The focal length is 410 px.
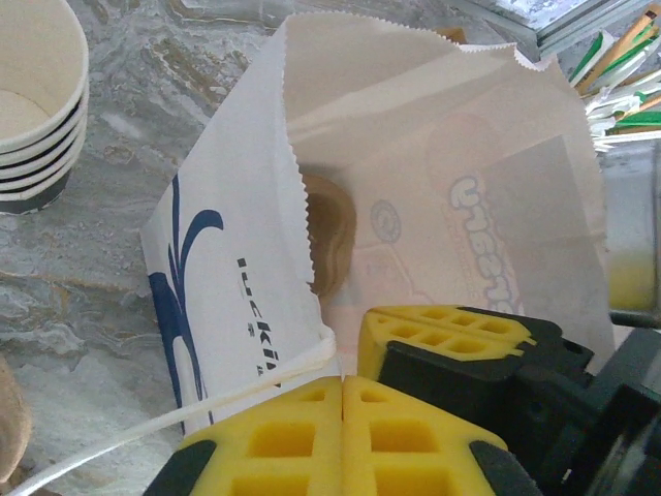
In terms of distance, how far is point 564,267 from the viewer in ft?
0.613

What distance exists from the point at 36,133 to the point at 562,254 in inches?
9.21

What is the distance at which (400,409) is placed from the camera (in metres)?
0.073

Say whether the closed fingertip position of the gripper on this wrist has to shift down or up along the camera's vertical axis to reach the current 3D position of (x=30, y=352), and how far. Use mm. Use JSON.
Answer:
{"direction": "down", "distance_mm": 40}

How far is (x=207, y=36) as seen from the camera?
39.2cm

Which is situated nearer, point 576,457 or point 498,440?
point 498,440

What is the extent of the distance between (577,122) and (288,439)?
172mm

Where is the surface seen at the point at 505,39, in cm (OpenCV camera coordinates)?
(28.7, -35.3, 67.8)

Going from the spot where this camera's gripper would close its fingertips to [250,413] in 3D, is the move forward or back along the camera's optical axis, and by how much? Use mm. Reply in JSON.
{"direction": "back", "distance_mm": 21}

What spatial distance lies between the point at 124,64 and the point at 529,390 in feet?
1.284

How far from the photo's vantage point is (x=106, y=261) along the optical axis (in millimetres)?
321

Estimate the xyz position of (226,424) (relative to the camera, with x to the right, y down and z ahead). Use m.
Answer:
(-0.018, 0.030, 0.068)

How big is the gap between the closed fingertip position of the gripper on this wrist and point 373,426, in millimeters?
25

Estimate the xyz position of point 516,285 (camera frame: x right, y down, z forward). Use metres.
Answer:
(0.093, 0.019, 0.208)

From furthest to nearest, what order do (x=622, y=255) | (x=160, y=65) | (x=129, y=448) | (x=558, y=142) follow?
(x=160, y=65) → (x=129, y=448) → (x=558, y=142) → (x=622, y=255)

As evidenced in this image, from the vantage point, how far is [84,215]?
1.042 ft

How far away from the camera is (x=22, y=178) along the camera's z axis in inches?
7.75

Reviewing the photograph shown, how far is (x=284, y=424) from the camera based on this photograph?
2.76 inches

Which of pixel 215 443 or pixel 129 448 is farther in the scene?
pixel 129 448

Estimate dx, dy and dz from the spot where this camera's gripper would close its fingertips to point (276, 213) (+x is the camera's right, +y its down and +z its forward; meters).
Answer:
(-0.019, -0.045, 0.027)

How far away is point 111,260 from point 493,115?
29.7cm

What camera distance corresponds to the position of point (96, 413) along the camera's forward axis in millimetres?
304

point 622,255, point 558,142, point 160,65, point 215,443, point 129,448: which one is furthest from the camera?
point 160,65

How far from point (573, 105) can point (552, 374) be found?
0.120 m

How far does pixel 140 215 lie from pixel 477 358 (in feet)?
1.011

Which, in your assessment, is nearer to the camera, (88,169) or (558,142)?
(558,142)

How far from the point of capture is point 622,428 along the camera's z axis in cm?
9.6
